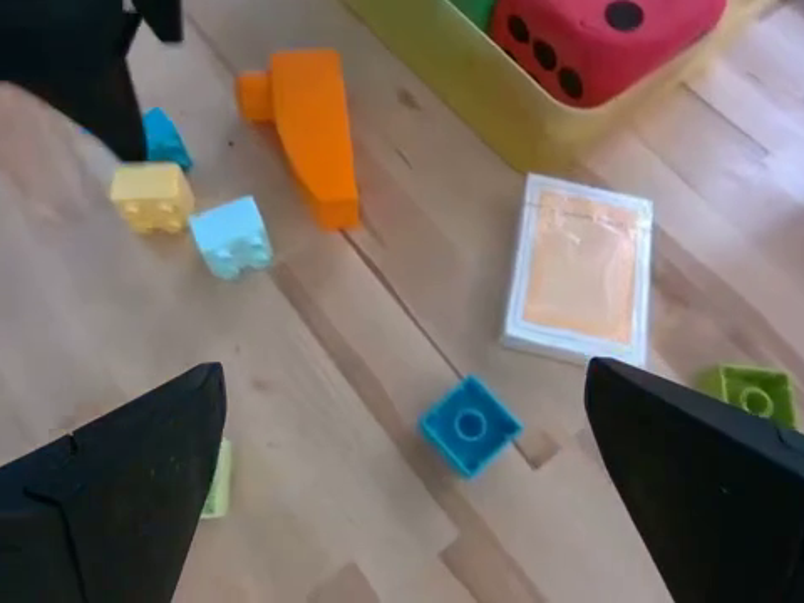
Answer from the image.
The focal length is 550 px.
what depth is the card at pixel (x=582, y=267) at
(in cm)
Estimated at 26.3 centimeters.
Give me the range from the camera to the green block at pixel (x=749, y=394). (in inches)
The green block at pixel (x=749, y=394) sits about 9.5 inches away.
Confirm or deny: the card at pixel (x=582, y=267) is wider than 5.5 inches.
no
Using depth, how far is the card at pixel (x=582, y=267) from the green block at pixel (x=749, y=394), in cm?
About 9.1 centimeters apart.
